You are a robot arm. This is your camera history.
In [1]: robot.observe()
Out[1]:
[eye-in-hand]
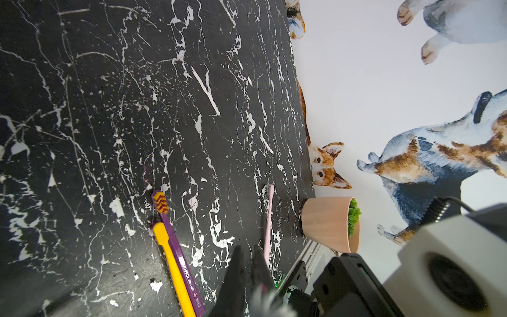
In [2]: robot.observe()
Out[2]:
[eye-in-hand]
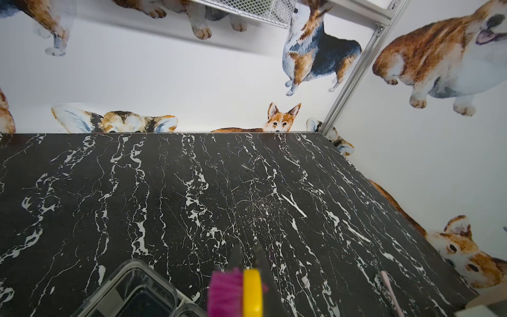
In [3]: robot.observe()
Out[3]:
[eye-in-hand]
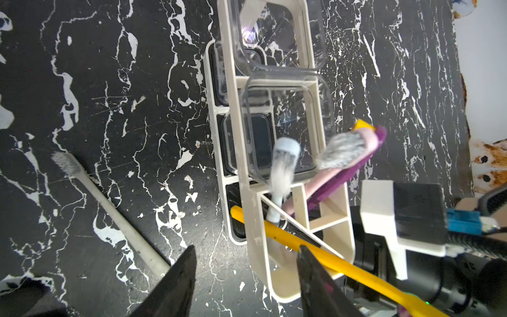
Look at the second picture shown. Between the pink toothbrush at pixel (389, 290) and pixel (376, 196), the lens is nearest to the pink toothbrush at pixel (389, 290).
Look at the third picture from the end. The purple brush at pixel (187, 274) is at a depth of 22.5 centimetres.
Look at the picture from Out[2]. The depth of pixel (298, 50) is 56.9 centimetres.
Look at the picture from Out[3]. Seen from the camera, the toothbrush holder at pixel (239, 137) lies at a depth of 13.0 centimetres.
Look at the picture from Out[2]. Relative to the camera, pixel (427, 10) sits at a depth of 51.1 centimetres.
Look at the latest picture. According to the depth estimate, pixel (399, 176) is 35.0 centimetres from the camera.
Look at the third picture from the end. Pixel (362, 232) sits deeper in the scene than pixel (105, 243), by 38.4 centimetres.
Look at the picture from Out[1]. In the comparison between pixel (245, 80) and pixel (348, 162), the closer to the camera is pixel (245, 80).
